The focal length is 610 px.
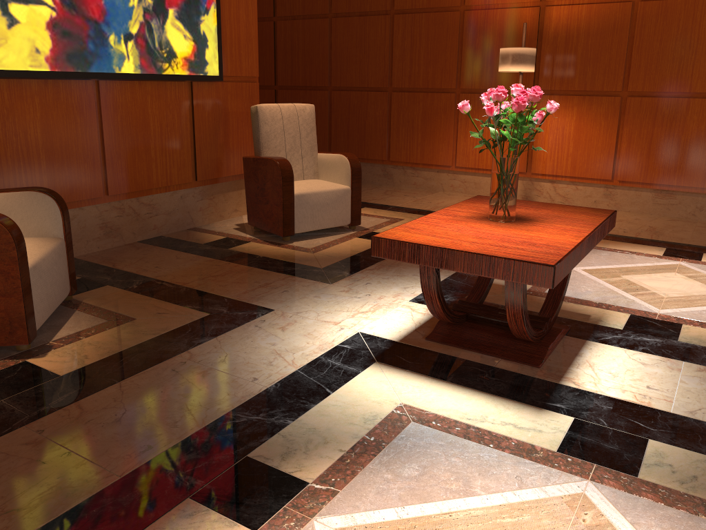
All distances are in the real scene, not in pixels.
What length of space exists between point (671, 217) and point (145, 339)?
4749 millimetres

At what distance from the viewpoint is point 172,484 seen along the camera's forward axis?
175 centimetres

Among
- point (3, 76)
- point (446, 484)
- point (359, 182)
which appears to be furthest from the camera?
point (359, 182)

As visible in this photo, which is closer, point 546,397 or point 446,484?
point 446,484

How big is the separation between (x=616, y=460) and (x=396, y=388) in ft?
2.59

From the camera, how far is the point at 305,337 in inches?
110

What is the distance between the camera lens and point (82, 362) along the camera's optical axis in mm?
2501

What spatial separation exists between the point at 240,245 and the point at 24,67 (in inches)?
67.4

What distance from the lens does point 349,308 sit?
10.3 ft

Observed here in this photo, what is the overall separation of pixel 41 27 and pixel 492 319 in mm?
2975

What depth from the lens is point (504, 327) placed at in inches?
111

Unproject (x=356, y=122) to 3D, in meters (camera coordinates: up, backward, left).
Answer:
(1.36, -7.02, -0.04)

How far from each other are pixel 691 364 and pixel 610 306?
0.68 metres

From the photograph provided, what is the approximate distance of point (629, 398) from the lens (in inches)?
89.5

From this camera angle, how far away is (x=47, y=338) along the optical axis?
273 centimetres

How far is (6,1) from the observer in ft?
10.9

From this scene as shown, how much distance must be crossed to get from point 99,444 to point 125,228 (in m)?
2.61

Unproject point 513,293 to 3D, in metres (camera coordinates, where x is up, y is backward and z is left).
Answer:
(-0.20, -2.32, -0.61)

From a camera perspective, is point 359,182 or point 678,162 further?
point 678,162

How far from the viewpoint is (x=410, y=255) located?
2352 mm

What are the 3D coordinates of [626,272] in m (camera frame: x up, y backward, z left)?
(-0.20, -3.82, -1.71)

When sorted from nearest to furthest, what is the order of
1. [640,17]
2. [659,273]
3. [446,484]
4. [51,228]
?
1. [446,484]
2. [51,228]
3. [659,273]
4. [640,17]

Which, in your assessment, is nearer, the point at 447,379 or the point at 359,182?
the point at 447,379
